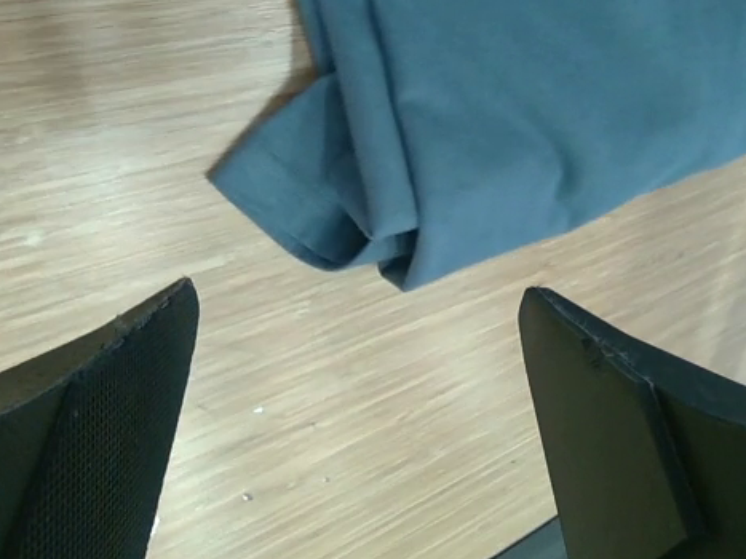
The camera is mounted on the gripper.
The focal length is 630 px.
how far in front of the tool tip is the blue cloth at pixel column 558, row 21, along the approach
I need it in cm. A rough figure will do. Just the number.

11

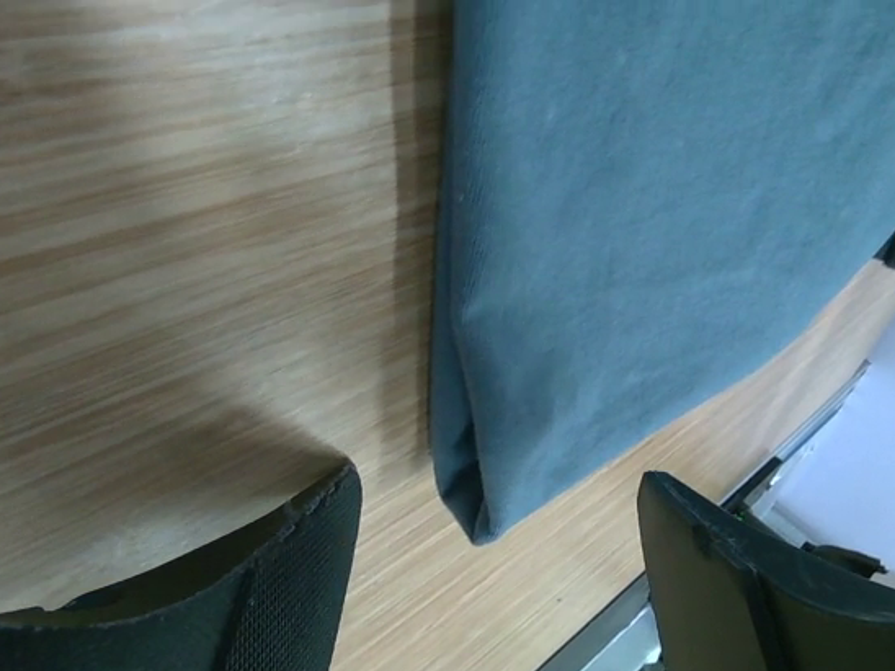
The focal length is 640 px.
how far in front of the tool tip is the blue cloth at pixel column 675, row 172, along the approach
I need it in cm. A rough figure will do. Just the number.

4

